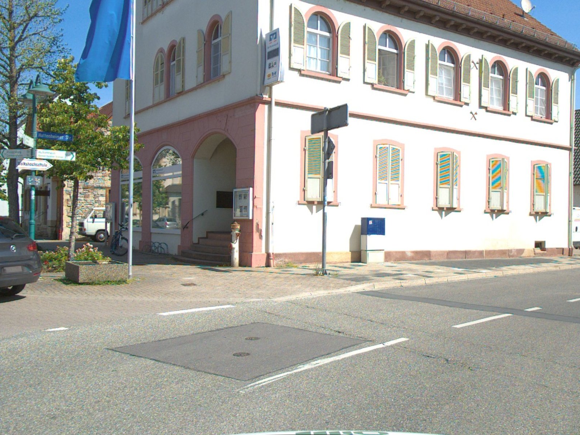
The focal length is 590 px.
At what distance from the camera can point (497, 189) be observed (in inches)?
897

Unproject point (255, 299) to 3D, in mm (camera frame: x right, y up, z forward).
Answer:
(-671, -1507, 11308)

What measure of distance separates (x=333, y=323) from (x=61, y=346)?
12.5ft

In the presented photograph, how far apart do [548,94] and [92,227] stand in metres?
24.7

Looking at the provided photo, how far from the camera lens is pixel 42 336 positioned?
299 inches

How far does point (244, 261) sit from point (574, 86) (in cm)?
1734

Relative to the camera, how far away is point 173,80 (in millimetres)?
22130

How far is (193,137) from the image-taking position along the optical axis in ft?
65.6

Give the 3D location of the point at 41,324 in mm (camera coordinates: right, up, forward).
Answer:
(-3489, -1437, 8380)

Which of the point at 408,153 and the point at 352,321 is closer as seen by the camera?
the point at 352,321

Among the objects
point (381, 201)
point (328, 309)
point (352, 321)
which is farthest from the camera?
point (381, 201)

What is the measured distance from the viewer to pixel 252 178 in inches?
655

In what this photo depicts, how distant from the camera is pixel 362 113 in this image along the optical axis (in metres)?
18.7

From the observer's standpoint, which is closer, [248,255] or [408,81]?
[248,255]

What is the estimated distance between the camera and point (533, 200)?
77.6ft

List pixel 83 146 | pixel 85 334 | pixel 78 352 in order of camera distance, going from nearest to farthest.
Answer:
pixel 78 352 → pixel 85 334 → pixel 83 146

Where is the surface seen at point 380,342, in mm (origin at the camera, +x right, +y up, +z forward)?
(1163, -1531, 7517)

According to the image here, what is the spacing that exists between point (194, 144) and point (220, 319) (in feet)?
38.7

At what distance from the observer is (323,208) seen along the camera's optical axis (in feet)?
58.4

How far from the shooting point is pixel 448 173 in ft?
67.7

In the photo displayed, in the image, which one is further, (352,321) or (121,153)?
(121,153)

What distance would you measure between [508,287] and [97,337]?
9.98 m

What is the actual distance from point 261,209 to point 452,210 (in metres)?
7.99
